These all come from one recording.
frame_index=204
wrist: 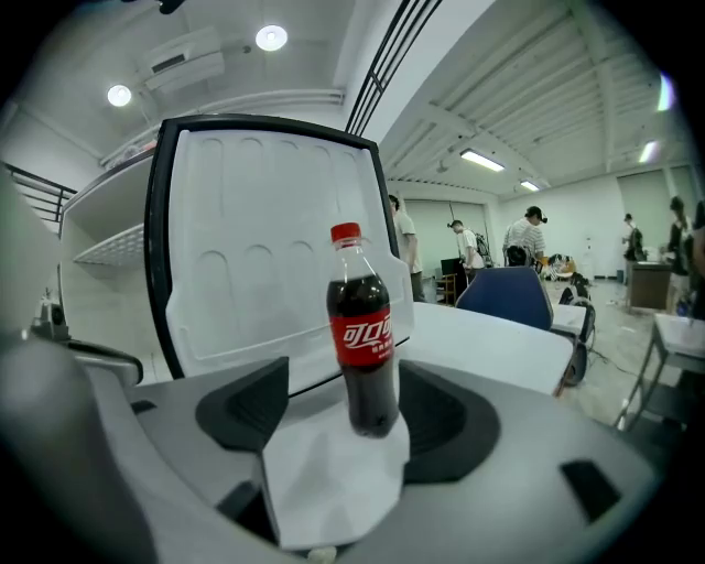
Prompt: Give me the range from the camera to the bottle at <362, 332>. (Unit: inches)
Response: 5.4 inches

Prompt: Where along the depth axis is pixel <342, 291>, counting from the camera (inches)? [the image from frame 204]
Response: 5.9 inches

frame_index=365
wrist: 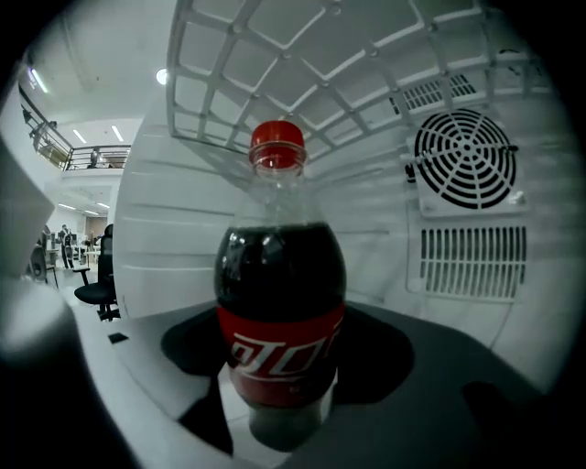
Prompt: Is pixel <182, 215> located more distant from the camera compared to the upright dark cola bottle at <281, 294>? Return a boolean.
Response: true

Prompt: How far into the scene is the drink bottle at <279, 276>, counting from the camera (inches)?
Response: 2.8 inches

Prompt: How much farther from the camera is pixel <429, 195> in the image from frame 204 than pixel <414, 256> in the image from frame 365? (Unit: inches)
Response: 129.4 inches

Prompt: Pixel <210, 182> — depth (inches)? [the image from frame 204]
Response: 6.6 inches

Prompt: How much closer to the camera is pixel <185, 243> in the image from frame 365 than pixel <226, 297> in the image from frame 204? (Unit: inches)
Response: 2.8 inches

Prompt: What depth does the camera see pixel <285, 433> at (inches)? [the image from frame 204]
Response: 6.8 inches

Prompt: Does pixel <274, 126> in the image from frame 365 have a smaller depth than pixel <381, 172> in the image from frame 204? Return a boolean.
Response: true

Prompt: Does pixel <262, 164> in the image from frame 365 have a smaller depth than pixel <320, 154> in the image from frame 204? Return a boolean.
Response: true

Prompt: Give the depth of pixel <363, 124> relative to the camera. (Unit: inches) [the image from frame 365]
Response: 3.4 inches

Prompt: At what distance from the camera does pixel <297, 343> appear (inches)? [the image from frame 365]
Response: 2.7 inches

